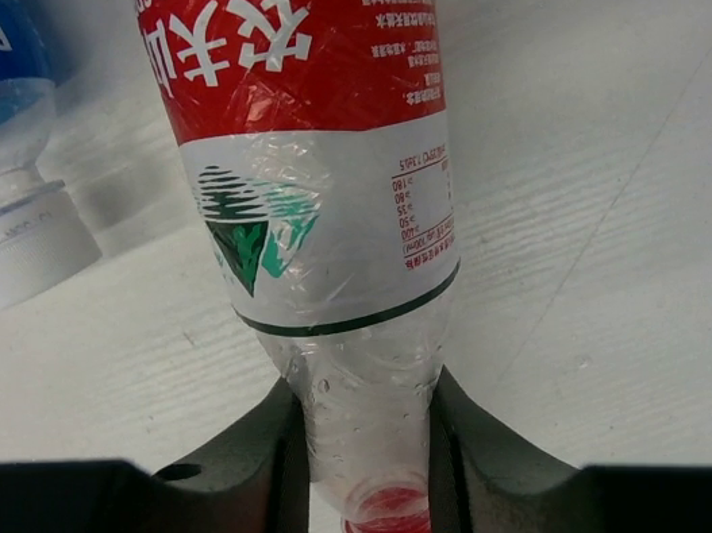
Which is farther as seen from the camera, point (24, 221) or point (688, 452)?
point (688, 452)

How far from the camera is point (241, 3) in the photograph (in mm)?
84

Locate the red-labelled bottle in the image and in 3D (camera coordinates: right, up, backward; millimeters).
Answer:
[328, 163], at (-5, 17, -92)

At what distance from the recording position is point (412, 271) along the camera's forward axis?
0.10 metres

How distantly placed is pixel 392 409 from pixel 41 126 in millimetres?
116

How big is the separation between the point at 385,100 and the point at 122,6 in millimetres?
101

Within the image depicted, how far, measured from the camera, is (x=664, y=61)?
0.14 m

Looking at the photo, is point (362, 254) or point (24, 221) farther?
point (24, 221)

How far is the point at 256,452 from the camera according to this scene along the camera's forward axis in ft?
0.28

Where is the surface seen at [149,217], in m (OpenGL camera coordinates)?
(-0.065, 0.015, -0.170)

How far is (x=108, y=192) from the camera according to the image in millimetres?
169

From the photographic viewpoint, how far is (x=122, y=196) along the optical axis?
0.17m

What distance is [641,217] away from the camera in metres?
0.16

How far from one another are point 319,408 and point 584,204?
0.10 m

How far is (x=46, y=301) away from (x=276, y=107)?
0.14 metres

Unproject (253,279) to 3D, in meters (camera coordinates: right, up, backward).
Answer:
(-0.019, -0.003, -0.102)

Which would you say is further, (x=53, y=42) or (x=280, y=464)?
(x=53, y=42)

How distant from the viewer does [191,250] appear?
17.3 cm
